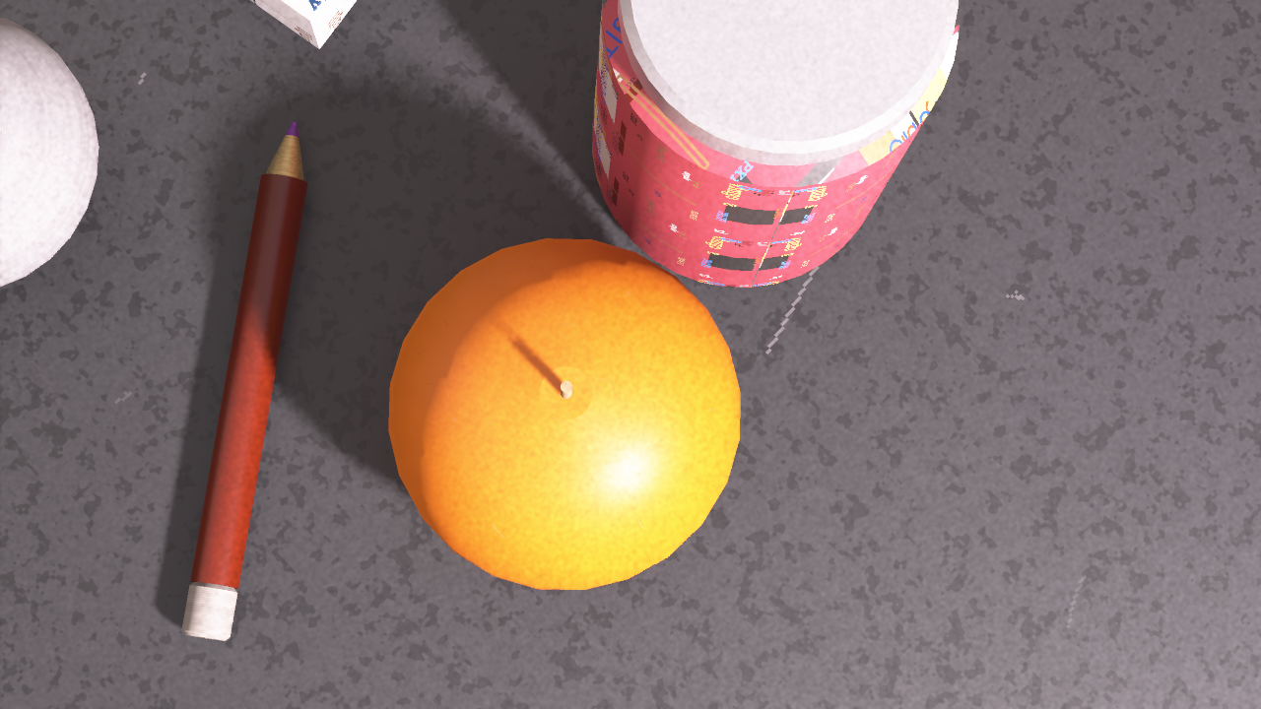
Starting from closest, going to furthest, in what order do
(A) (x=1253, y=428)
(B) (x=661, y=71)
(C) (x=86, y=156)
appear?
(B) (x=661, y=71) → (C) (x=86, y=156) → (A) (x=1253, y=428)

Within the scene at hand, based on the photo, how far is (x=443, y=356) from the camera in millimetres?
598

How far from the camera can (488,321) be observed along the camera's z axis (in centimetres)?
59.6

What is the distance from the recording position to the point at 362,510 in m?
0.658

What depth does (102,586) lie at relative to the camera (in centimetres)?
65.3

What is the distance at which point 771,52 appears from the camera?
1.733ft

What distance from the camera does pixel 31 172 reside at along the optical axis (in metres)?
0.610

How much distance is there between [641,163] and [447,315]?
5.9 centimetres

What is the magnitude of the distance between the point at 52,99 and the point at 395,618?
0.483 feet

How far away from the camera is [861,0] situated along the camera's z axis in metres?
0.530

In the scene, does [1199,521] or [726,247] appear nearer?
[726,247]

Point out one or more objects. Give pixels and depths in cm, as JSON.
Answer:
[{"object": "marker", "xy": [246, 395], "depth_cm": 64.9}]

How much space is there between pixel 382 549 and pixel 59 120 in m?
0.128

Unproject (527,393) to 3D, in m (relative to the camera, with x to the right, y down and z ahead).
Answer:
(-0.022, 0.008, 0.589)

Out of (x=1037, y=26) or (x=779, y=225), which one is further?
(x=1037, y=26)

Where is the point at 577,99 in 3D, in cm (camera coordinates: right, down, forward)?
(-1.3, -6.3, 67.4)

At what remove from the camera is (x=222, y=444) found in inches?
25.53
